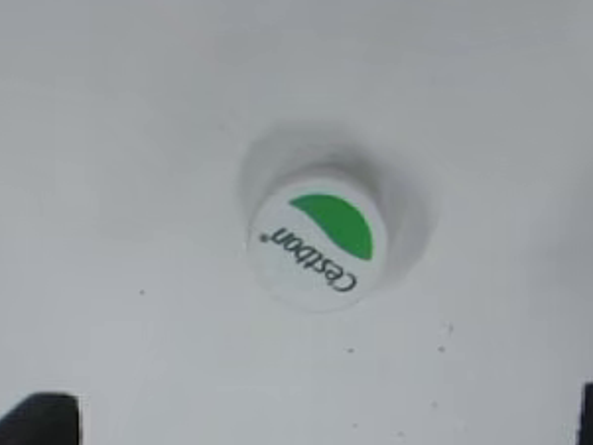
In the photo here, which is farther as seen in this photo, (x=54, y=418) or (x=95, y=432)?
(x=95, y=432)

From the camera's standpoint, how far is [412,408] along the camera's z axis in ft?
0.739

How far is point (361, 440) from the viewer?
22.7 centimetres

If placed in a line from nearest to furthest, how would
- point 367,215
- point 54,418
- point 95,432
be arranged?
1. point 54,418
2. point 367,215
3. point 95,432

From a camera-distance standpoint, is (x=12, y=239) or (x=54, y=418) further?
(x=12, y=239)

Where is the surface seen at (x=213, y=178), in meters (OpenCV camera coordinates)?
(-0.018, -0.010, 0.216)

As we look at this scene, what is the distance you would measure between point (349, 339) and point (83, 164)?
71mm

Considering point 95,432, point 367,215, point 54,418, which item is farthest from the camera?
point 95,432

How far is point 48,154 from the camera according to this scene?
8.53 inches

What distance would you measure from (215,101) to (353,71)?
0.100 ft

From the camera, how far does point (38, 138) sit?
21.6 cm

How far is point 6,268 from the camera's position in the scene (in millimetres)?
222

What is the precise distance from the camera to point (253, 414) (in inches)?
8.95

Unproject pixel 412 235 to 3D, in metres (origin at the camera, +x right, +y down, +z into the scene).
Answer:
(0.026, 0.003, 0.217)

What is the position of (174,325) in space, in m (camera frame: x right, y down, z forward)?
(-0.028, 0.024, 0.223)

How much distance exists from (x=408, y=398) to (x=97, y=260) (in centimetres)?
7.9

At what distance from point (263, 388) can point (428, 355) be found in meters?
0.040

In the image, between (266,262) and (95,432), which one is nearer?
(266,262)

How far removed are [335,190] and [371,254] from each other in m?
0.016

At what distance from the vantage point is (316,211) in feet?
0.672

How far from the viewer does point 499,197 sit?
214mm

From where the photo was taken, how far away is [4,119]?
21.5 cm
